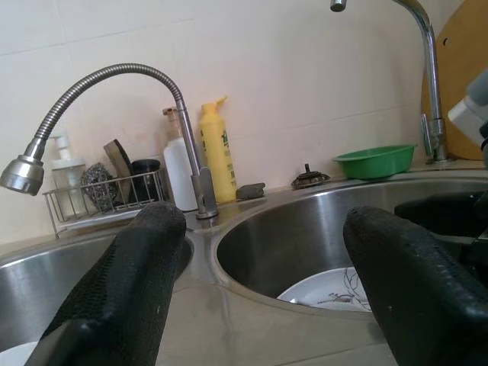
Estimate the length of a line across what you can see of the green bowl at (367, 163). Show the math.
True size: about 12.0 cm
Edge pixels: (342, 167), (411, 158)
Size in pixels = sqrt((411 - 342)^2 + (167 - 158)^2) = 70 px
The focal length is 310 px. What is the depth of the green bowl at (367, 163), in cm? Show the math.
Distance from the camera = focal length * true size / size in pixels = 310 * 12.0 / 70 = 53.1 cm
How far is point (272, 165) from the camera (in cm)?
64.6
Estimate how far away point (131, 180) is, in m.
0.542
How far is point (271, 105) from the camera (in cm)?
63.0
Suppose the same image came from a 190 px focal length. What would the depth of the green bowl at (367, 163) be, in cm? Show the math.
Distance from the camera = focal length * true size / size in pixels = 190 * 12.0 / 70 = 32.6 cm
